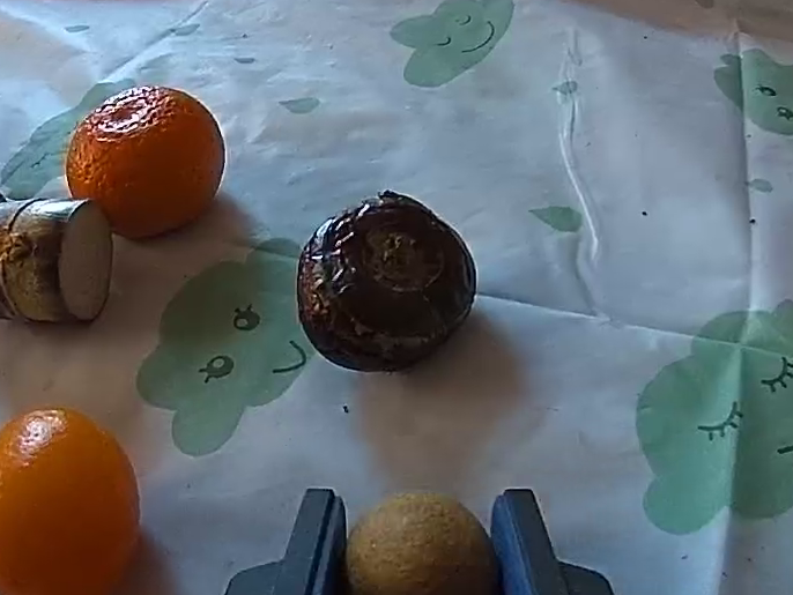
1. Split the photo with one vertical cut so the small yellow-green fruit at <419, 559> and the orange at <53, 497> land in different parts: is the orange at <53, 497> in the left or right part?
left
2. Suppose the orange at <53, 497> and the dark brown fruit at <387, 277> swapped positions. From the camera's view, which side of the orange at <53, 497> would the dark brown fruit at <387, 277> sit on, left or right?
left
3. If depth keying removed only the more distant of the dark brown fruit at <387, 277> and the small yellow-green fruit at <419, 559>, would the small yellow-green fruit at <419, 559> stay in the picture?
yes
